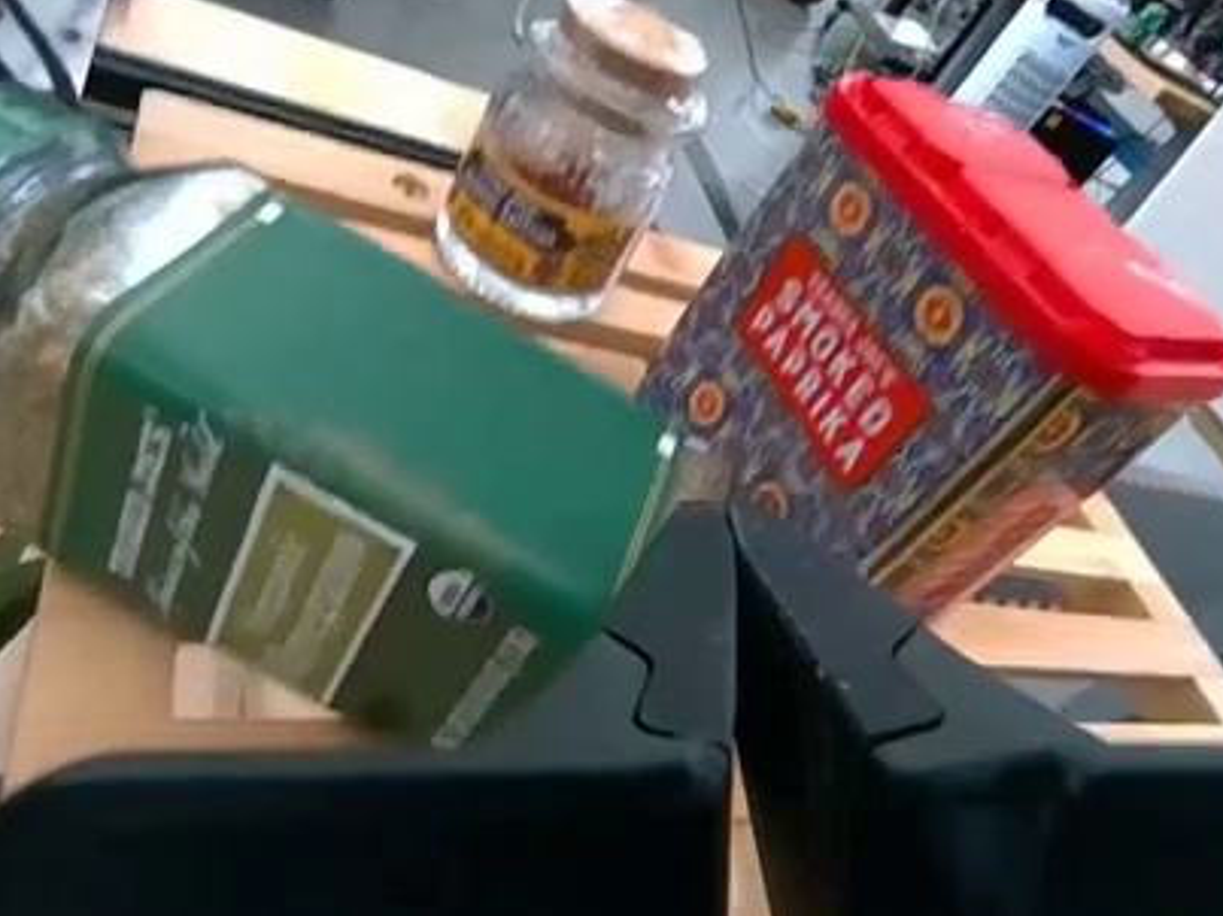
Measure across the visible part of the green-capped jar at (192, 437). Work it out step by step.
True size ≈ 5.0 cm
Edges: (104, 582), (325, 219)
Size in pixels = √((325 - 104)² + (582 - 219)²) = 425 px
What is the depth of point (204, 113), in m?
0.20
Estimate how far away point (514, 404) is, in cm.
11.7
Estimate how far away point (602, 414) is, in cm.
12.4
